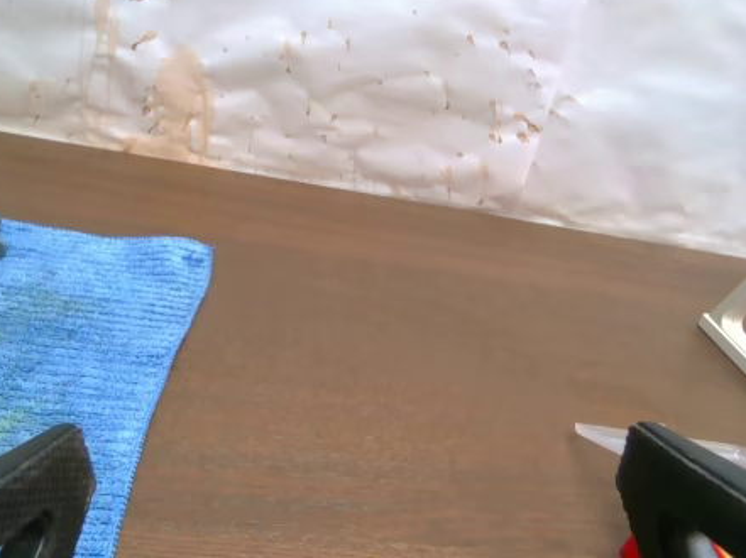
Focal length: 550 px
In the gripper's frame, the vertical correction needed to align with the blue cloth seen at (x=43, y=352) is 11.9cm down.
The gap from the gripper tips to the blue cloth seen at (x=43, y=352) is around 28.4cm.
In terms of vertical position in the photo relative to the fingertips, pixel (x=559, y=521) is further down.
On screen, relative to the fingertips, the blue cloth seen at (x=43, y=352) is higher.
